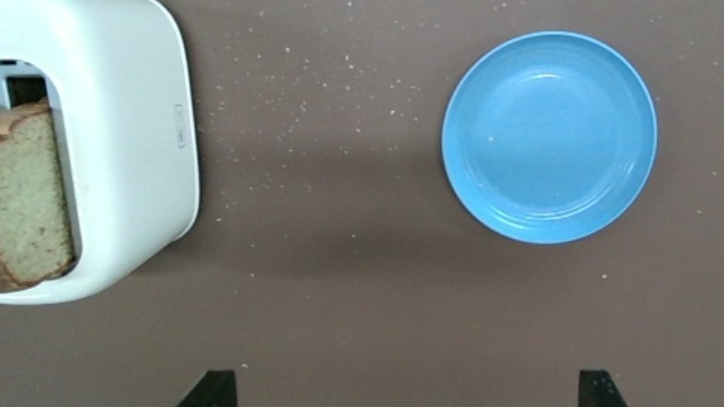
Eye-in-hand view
Based on the hand-eye camera, up or down to aim at the bread slices at x=23, y=210? Use a full sentence.

For the jaws to point directly at the bread slices at x=23, y=210, the camera frame direction is up.

Estimate the camera's range to the bread slices at x=23, y=210. A rough figure will do. Use a full sentence.

From the lens, the bread slices at x=23, y=210 are about 35 centimeters away.

To get my fingers lined up with the bread slices at x=23, y=210, which way and how far do I move sideways? A rough figure will do. Use a full sentence.

The left-right offset of the bread slices at x=23, y=210 with respect to the end effector is 25 centimeters left.

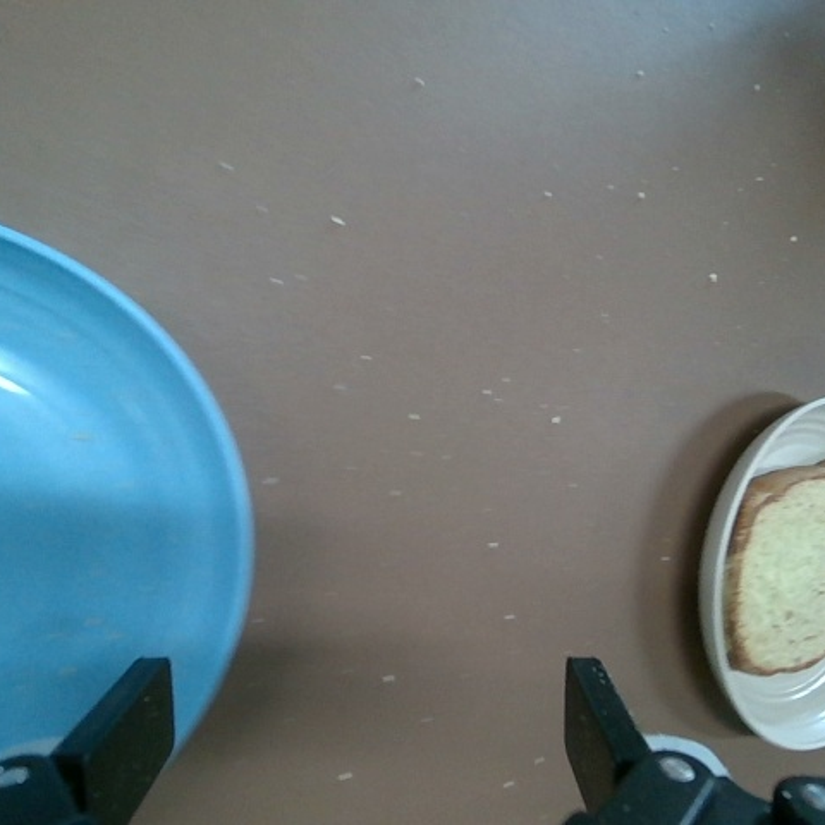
Based on the hand-eye camera, up or down to aim at the blue plate at x=11, y=518? Use a full sentence.

For the jaws to point directly at the blue plate at x=11, y=518, the camera frame direction is up.

Estimate the camera's range to the blue plate at x=11, y=518. A rough figure will do. Use a full sentence.

From the lens, the blue plate at x=11, y=518 is about 20 centimeters away.

To get my fingers lined up with the blue plate at x=11, y=518, which way and how far do I move sideways? A rough figure will do. Use a full sentence.

The left-right offset of the blue plate at x=11, y=518 with respect to the end effector is 11 centimeters left.

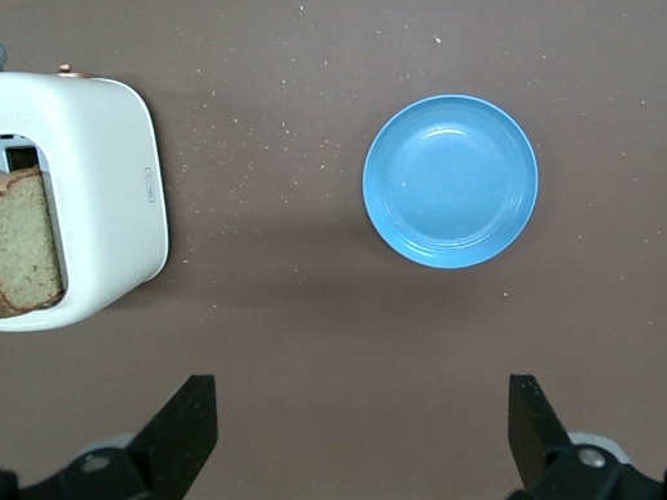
Based on the hand-eye camera, up or down to aim at the blue plate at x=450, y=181? Use a full sentence.

For the jaws to point directly at the blue plate, the camera frame direction is up.

Estimate the camera's range to the blue plate. A rough figure will do. Use a full sentence.

From the lens, the blue plate is about 57 centimeters away.

To get my fingers lined up with the blue plate, which way and how far do I move sideways? A rough figure will do. Use a full sentence.

The left-right offset of the blue plate with respect to the end effector is 7 centimeters right.

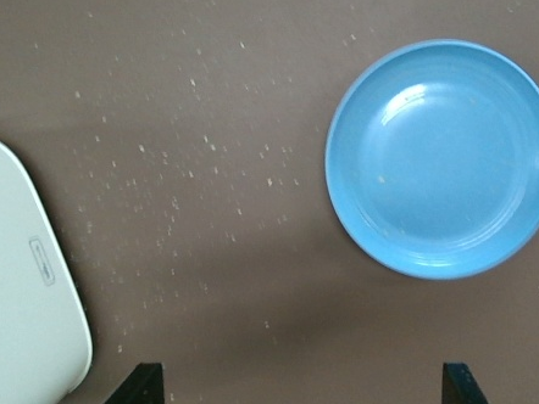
Based on the hand-eye camera, up or down to aim at the blue plate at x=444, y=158? Use a full sentence.

For the jaws to point directly at the blue plate, the camera frame direction is up.

Estimate the camera's range to the blue plate. A rough figure will do. Use a full sentence.

From the lens, the blue plate is about 41 centimeters away.

To get my fingers lined up with the blue plate, which way and how far do I move sideways? A rough figure will do. Use a full sentence.

The left-right offset of the blue plate with respect to the end effector is 10 centimeters right.

